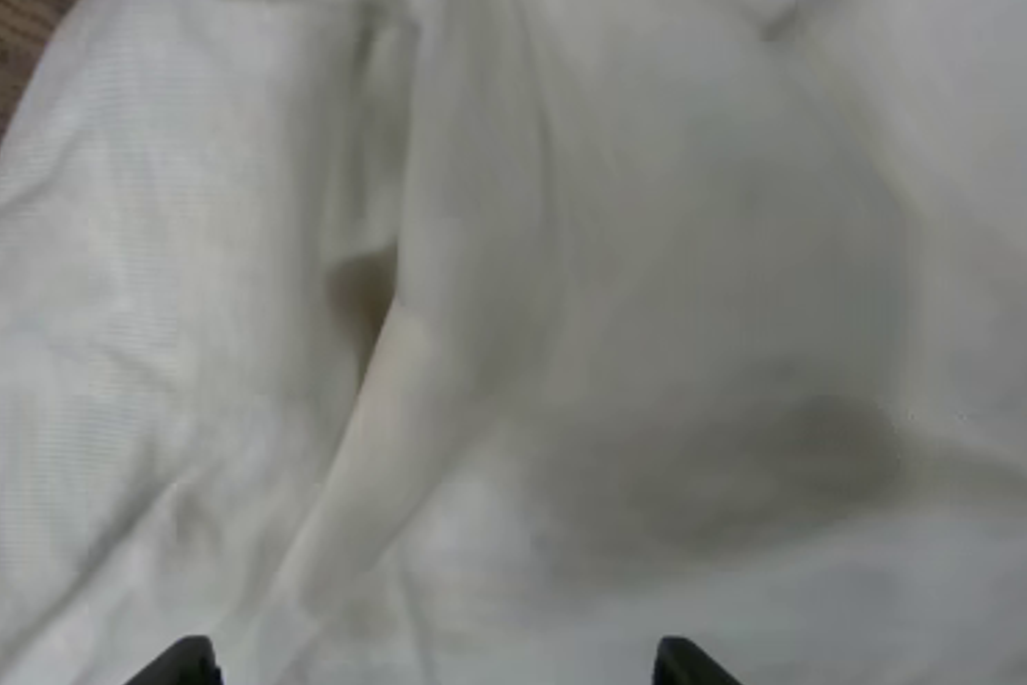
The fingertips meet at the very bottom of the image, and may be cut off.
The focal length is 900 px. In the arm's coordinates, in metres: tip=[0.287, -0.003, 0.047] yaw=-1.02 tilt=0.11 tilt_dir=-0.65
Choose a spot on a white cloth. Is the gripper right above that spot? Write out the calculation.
White cloth: pixel (462, 365)
Where the gripper would land: (403, 426)
Gap right in the image ≈ 0.010 m
Gap up in the image ≈ 0.010 m
Image right, in the arm's axes = (cos(yaw), sin(yaw)) = (cos(-1.02), sin(-1.02)) = (0.523, -0.852)
Image up, in the arm's axes = (-sin(yaw), cos(yaw)) = (0.852, 0.523)
Move = gap right · image right + gap up · image up = 0.010 · (0.523, -0.852) + 0.010 · (0.852, 0.523) = (0.014, -0.003) m
Target = tip + move = (0.287, -0.003) + (0.014, -0.003) = (0.301, -0.006) m
Length of the move = √(0.014² + (-0.003)²) = 0.014 m
Lined up (within 0.02 m)? 0.014 < 0.02, so yes
